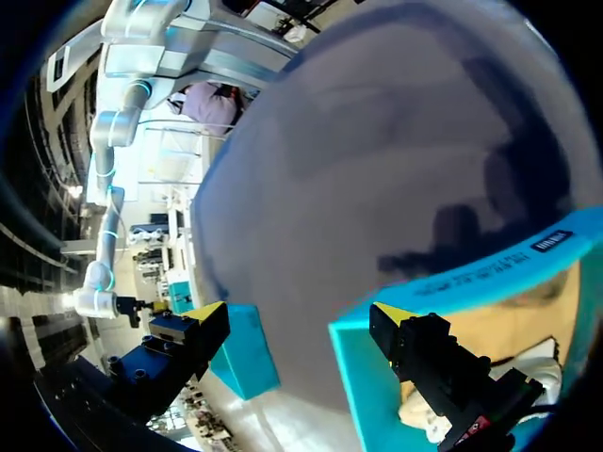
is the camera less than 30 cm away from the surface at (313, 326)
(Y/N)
N.
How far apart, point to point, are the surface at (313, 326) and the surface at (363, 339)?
Approximately 21.3 cm.
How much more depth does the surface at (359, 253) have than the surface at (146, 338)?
Approximately 27.0 cm.
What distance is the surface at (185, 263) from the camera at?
Approximately 153.5 cm.
